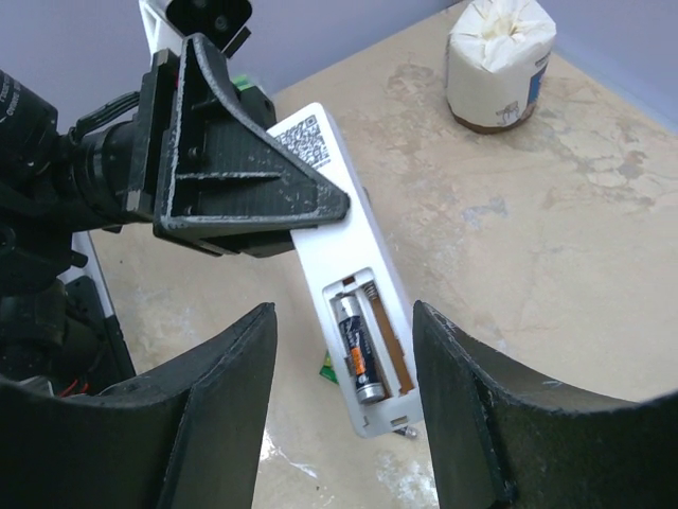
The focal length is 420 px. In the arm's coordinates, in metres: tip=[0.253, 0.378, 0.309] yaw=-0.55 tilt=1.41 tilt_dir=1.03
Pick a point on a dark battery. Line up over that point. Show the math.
Dark battery: at (352, 323)
Where the gripper would land: (349, 329)
Gap right in the image ≈ 0.001 m
Gap up in the image ≈ 0.002 m
Image right, in the arm's axes = (cos(yaw), sin(yaw)) = (cos(-0.55), sin(-0.55)) = (0.853, -0.523)
Image up, in the arm's axes = (-sin(yaw), cos(yaw)) = (0.523, 0.853)
Move = gap right * image right + gap up * image up = 0.001 * (0.853, -0.523) + 0.002 * (0.523, 0.853) = (0.002, 0.001) m
New position = tip + move = (0.253, 0.378) + (0.002, 0.001) = (0.255, 0.379) m
Distance to move = sqrt(0.002^2 + 0.001^2) = 0.002 m
Lined up already (within 0.02 m)? 0.002 < 0.02, so yes
